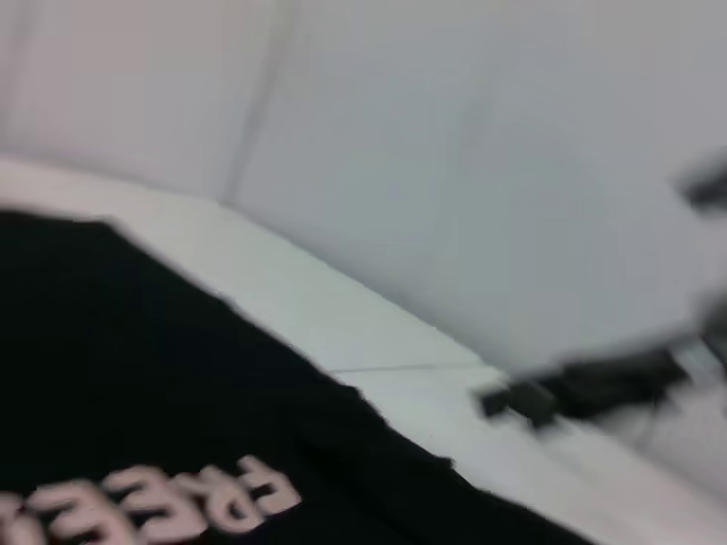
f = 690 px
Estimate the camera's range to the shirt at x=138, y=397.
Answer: 0.439 m from the camera.
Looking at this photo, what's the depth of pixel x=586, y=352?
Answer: Close to 0.884 m.
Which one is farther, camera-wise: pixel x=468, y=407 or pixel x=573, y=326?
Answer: Pixel x=573, y=326, by depth.
